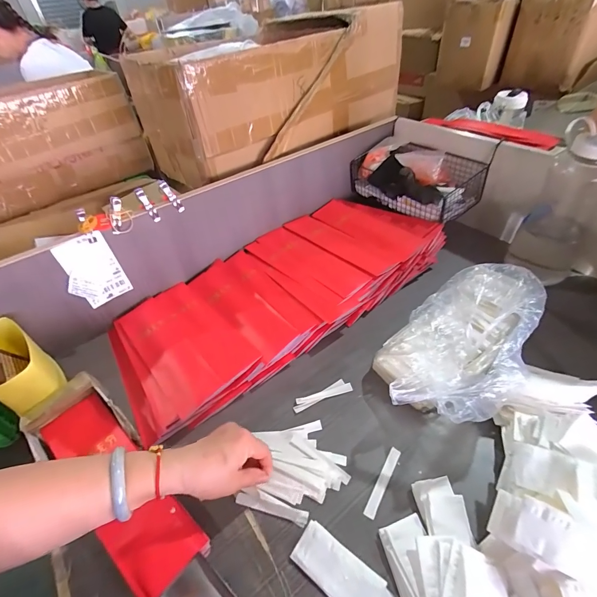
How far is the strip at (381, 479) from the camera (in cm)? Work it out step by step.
Opposite edges: (396, 448), (367, 517)
True size ~ 9.5 cm
Apparent size = sqrt((396 - 367)**2 + (517 - 448)**2) = 75 px
Focal length ~ 330 px
Distance from the camera = focal length * true size / apparent size = 330 * 9.5 / 75 = 41.8 cm
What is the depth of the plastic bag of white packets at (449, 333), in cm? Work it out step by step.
Opposite edges: (520, 267), (395, 405)
True size ~ 27.7 cm
Apparent size = sqrt((520 - 395)**2 + (405 - 267)**2) = 186 px
Distance from the camera = focal length * true size / apparent size = 330 * 27.7 / 186 = 49.1 cm
